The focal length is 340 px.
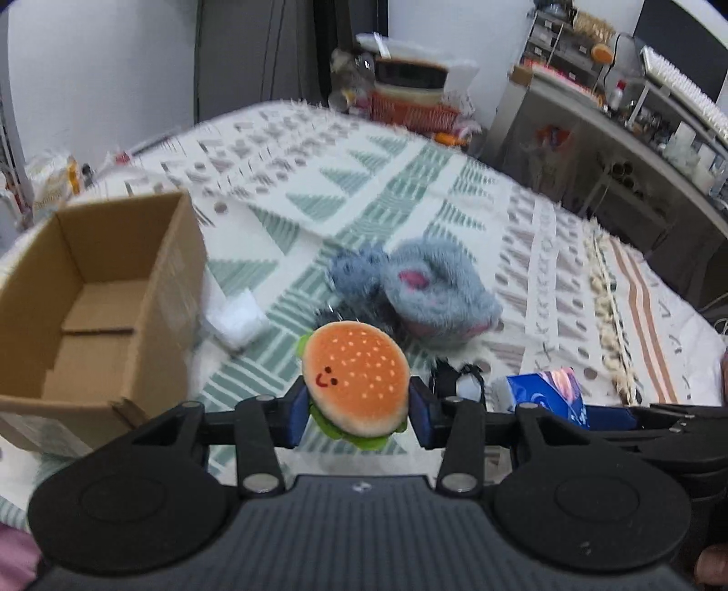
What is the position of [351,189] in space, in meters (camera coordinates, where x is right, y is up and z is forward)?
(-0.012, 0.157, 0.451)

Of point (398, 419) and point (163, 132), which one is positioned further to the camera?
point (163, 132)

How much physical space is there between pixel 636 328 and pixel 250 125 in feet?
2.391

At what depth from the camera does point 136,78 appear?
0.957 meters

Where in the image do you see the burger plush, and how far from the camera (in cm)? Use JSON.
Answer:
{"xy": [356, 375], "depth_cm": 13.2}

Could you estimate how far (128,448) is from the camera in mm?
62

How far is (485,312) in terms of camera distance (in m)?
0.254

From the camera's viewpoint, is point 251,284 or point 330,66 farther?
point 330,66

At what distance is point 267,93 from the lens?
1.196m

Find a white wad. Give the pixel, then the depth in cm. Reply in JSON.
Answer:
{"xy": [237, 314], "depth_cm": 25.0}

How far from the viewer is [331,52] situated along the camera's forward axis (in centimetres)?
68.7

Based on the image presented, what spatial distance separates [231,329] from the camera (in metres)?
0.242

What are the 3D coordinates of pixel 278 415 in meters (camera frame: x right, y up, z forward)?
(-0.026, -0.036, 0.101)

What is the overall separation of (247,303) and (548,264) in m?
0.394

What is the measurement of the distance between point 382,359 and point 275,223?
26.2 cm

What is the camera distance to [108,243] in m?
0.254

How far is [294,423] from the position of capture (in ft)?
0.338

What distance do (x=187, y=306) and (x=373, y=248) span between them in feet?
0.583

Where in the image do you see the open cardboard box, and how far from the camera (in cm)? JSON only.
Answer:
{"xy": [105, 291], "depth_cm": 27.2}

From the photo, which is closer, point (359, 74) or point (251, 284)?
point (251, 284)
